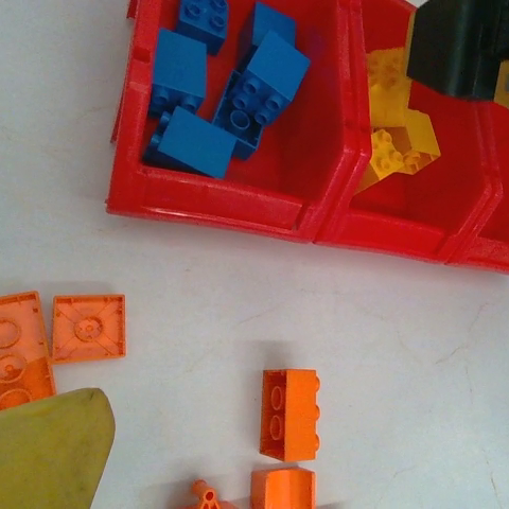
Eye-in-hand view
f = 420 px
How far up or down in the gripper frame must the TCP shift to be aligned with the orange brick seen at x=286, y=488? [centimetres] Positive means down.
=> 14.7
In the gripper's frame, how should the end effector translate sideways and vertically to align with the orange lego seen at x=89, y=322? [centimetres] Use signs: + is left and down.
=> (11.4, 4.9)
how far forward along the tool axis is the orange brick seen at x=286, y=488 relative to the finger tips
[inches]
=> 3.3
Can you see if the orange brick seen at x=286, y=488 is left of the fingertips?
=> yep
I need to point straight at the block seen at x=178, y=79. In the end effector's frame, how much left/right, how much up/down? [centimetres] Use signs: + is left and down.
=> (7.9, -5.9)
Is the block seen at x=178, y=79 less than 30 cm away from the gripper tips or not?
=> yep
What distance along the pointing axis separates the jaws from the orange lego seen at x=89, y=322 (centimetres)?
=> 10.2
